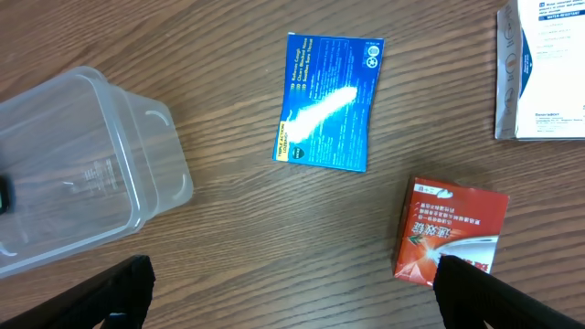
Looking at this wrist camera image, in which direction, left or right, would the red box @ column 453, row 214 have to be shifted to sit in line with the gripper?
left
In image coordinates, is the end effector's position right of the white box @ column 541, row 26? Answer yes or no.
No
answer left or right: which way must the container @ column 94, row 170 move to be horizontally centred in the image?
right
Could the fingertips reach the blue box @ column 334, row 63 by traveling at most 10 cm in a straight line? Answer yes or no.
No
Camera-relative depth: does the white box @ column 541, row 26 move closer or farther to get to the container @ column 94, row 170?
farther
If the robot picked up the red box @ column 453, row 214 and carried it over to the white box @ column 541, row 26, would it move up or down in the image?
up
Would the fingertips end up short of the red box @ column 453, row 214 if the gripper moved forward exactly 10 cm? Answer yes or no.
Yes
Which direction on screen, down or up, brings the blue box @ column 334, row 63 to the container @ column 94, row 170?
down
